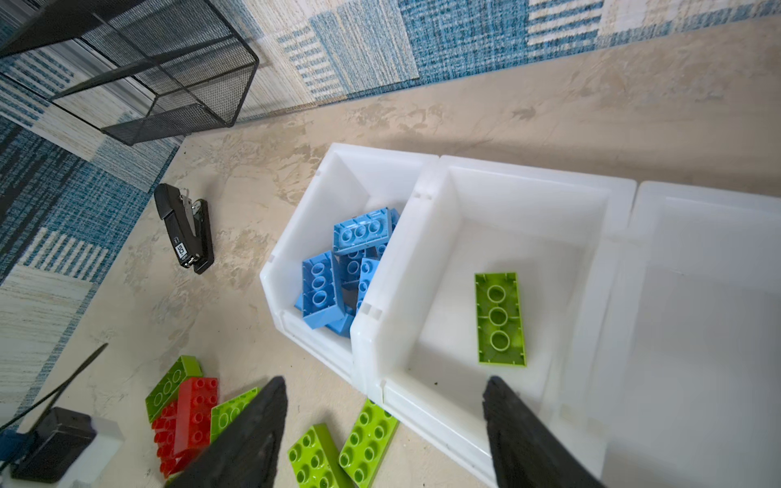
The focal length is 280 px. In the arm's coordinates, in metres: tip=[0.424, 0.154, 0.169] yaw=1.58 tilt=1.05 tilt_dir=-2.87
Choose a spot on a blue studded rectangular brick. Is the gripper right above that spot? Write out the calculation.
Blue studded rectangular brick: at (323, 302)
Spot straight below the gripper: (456, 403)
Gap right in the image ≈ -0.095 m
Gap up in the image ≈ 0.072 m
Image right, in the arm's axes = (cos(yaw), sin(yaw)) = (cos(1.58), sin(1.58)) = (-0.009, 1.000)
Image up, in the arm's axes = (-sin(yaw), cos(yaw)) = (-1.000, -0.009)
Move = gap right × image right + gap up × image up = -0.095 × (-0.009, 1.000) + 0.072 × (-1.000, -0.009) = (-0.071, -0.096) m
Target = tip + move = (0.424, 0.154) + (-0.071, -0.096) = (0.353, 0.058) m
Length of the move = √((-0.071)² + (-0.096)²) = 0.119 m
Lined up (within 0.02 m)? 0.119 ≥ 0.02, so no
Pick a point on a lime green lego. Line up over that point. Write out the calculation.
Lime green lego: at (500, 322)
Spot straight below the gripper: (456, 403)
Gap right in the image ≈ 0.040 m
Gap up in the image ≈ 0.049 m
Image right, in the arm's axes = (cos(yaw), sin(yaw)) = (cos(1.58), sin(1.58)) = (-0.009, 1.000)
Image up, in the arm's axes = (-sin(yaw), cos(yaw)) = (-1.000, -0.009)
Move = gap right × image right + gap up × image up = 0.040 × (-0.009, 1.000) + 0.049 × (-1.000, -0.009) = (-0.049, 0.040) m
Target = tip + move = (0.424, 0.154) + (-0.049, 0.040) = (0.375, 0.194) m
Length of the move = √((-0.049)² + 0.040²) = 0.063 m
Lined up already (within 0.02 m)? 0.063 ≥ 0.02, so no
